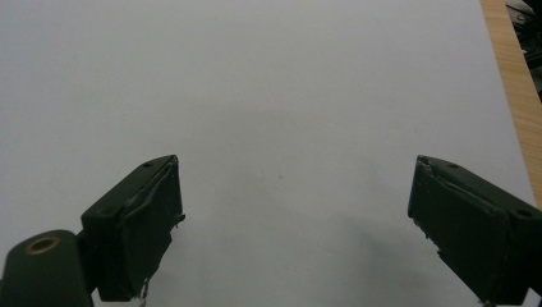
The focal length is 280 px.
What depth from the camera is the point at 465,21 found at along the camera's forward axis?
21.7 centimetres

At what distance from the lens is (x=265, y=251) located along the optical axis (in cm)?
11.4

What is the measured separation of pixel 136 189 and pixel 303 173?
8.1 centimetres

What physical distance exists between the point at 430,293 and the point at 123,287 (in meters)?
0.109

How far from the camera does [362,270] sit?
0.111 meters

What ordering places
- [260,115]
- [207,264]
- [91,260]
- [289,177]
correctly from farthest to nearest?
[260,115], [289,177], [207,264], [91,260]

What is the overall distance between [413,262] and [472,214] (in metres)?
0.057

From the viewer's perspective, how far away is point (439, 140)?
0.150 metres

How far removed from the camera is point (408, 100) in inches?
6.50

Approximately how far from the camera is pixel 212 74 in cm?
17.0

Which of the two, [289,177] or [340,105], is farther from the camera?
[340,105]

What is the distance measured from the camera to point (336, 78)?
0.173 m

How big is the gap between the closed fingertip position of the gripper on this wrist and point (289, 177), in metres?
0.021

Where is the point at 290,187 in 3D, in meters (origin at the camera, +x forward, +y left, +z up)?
(0.130, -0.009, -0.016)

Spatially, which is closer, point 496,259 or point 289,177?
point 496,259

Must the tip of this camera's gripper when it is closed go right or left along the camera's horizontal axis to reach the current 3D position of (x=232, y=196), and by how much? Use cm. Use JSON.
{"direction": "left", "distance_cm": 2.6}

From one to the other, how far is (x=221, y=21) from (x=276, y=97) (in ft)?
0.283

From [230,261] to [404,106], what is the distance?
0.128m

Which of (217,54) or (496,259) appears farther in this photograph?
(217,54)

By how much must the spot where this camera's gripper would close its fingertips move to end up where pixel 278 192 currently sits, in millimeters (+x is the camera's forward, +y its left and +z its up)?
(16, 5, -12)

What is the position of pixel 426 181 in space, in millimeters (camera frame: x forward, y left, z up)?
(84, -47, -8)

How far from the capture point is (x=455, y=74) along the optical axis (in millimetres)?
180

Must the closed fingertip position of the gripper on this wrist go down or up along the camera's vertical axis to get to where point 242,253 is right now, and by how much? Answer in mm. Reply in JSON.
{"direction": "down", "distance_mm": 34}

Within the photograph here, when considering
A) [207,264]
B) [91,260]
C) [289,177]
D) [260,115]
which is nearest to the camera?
[91,260]

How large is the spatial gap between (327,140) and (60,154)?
133 millimetres

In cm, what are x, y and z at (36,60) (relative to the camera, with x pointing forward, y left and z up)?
(17.2, 14.6, 5.8)

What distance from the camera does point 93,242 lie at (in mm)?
61
